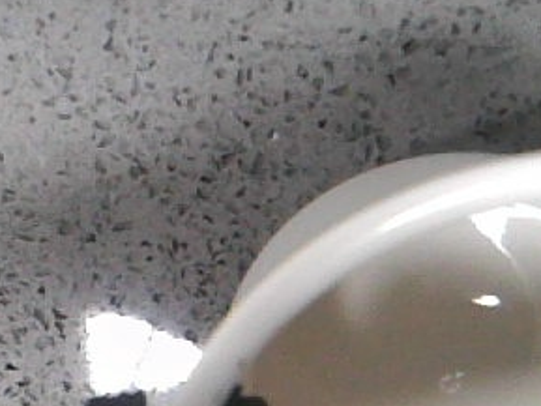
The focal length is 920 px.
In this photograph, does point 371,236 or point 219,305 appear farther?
point 219,305

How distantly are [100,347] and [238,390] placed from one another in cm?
7.9

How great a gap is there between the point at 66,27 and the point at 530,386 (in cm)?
11.5

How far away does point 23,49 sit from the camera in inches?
7.21

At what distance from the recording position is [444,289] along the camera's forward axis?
184 mm

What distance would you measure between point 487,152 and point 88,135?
7.7cm

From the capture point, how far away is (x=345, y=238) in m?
0.10

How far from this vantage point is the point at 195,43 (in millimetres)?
181

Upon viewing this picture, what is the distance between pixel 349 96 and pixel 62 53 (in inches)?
2.26

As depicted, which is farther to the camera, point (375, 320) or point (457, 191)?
point (375, 320)

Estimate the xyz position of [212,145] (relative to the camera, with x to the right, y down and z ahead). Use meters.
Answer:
(-0.011, -0.011, 0.182)

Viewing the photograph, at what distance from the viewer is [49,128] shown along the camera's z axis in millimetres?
184

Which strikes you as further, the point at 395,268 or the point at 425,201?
the point at 395,268

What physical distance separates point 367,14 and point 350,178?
0.102ft

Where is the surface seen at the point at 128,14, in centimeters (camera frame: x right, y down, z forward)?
(-2.8, -3.7, 18.1)

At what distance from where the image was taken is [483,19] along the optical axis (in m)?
0.18

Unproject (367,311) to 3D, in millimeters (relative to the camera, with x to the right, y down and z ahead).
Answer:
(19, 22, 185)

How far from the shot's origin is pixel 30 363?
0.19 metres

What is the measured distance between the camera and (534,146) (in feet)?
0.58

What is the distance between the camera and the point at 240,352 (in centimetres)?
9.9
